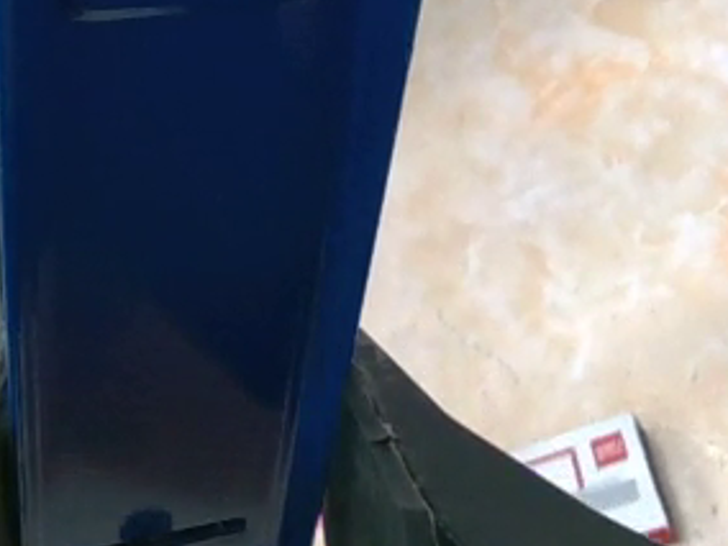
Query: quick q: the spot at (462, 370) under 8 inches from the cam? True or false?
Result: false
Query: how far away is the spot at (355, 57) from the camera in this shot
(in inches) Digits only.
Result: 3.4
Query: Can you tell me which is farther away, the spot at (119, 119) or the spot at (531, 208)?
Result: spot at (531, 208)
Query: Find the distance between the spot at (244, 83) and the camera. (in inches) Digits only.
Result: 3.3
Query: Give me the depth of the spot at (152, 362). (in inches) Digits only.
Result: 3.9
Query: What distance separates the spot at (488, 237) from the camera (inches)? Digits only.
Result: 17.3
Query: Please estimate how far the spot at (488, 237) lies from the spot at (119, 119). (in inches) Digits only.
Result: 14.2
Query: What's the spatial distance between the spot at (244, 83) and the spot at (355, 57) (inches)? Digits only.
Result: 0.3
